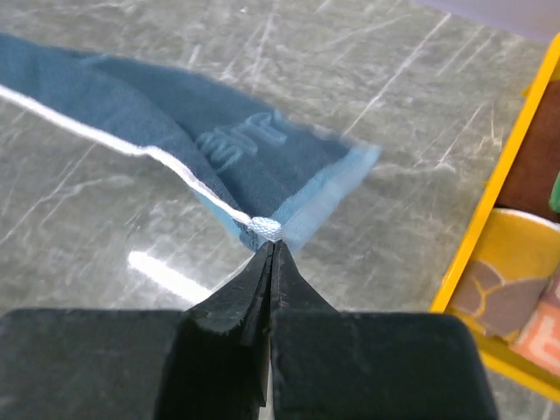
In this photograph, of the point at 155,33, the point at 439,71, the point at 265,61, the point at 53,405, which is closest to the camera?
the point at 53,405

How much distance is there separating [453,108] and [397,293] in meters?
0.25

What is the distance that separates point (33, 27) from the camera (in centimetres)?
57.2

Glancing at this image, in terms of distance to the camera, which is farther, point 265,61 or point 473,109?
point 265,61

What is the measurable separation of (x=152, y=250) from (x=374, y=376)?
0.49 metres

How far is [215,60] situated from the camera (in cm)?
50.8

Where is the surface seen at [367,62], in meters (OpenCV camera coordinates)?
(0.110, -0.201, 0.471)

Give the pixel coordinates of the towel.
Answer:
[176, 131]

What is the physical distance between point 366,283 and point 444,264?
9.8 cm

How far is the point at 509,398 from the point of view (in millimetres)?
389

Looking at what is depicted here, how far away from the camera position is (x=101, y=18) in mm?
552

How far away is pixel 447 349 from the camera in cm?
3.1

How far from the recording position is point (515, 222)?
358 mm

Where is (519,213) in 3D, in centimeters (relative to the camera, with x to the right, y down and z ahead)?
(24.5, 0.6, 35.9)

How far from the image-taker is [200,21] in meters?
0.52

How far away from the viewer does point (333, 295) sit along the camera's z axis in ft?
1.42

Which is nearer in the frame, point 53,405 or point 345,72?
point 53,405

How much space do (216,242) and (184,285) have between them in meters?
0.07
